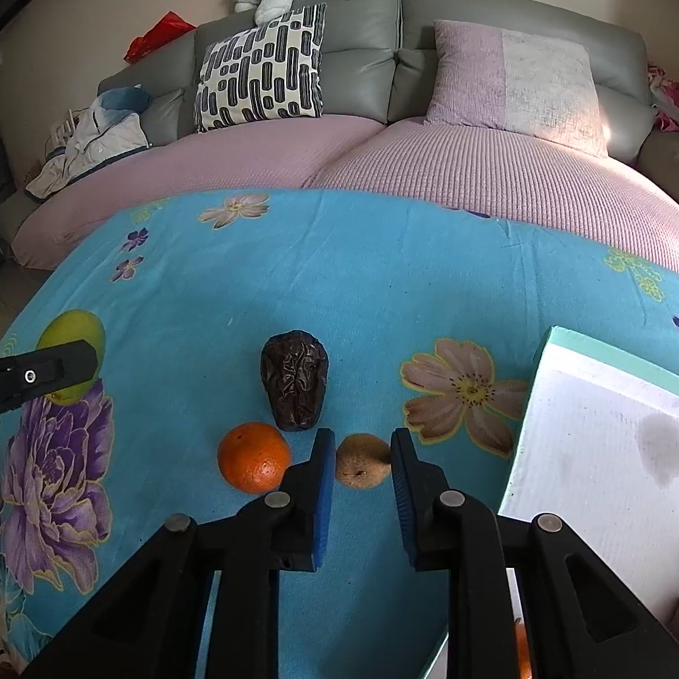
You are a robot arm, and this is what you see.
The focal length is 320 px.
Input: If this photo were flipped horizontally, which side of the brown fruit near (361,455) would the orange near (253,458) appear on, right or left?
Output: right
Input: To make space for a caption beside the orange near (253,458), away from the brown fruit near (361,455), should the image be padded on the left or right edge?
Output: left
